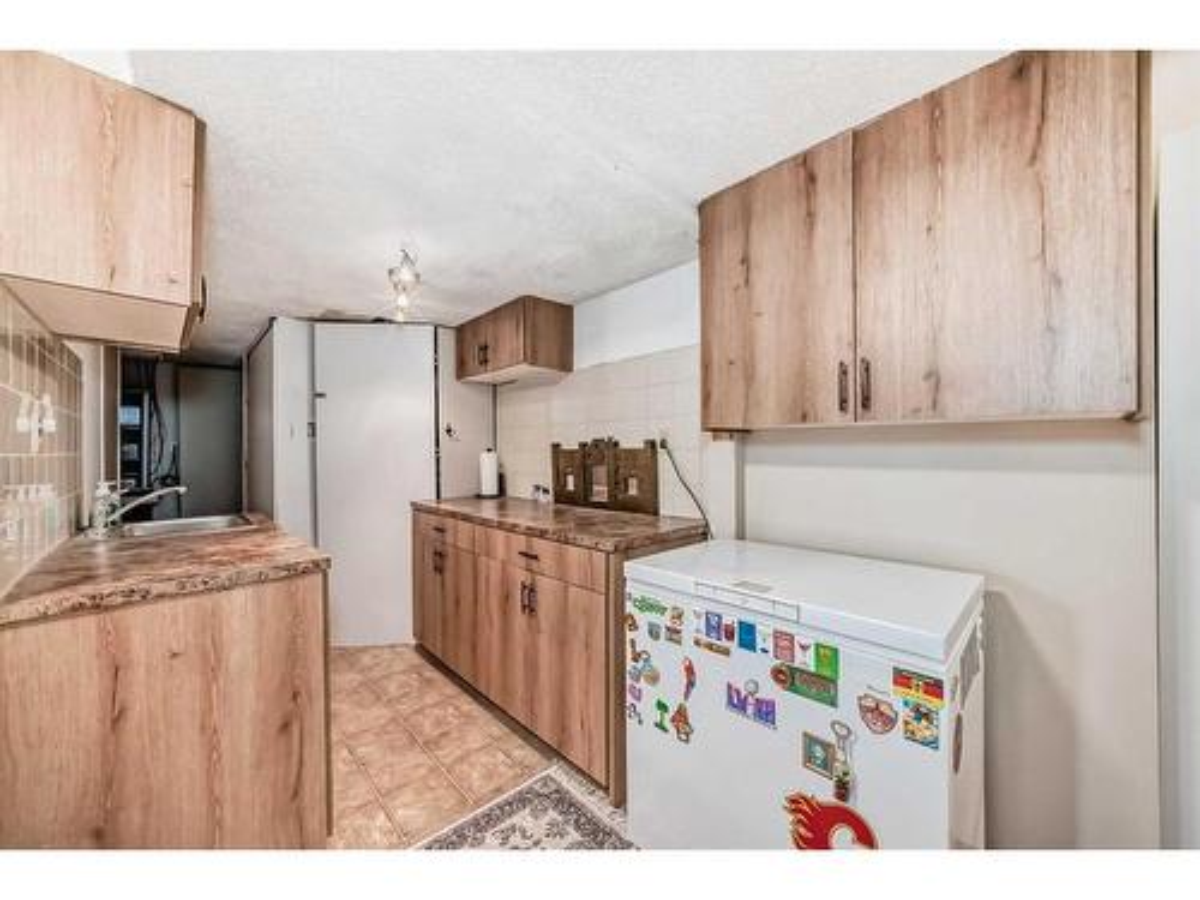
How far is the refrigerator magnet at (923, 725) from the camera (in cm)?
91.6
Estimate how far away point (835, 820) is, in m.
1.033
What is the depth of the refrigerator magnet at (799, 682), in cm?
105.8
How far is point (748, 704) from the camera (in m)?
1.148
